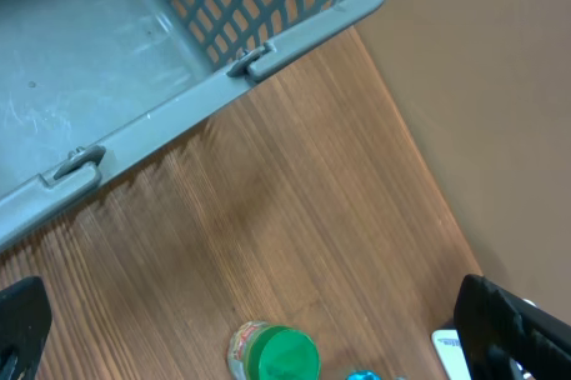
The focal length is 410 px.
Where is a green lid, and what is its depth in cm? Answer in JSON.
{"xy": [285, 356], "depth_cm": 37.8}
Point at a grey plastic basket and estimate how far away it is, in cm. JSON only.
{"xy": [51, 41], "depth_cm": 41.9}
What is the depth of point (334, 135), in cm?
58.4
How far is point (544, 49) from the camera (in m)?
0.47
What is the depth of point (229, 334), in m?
0.45
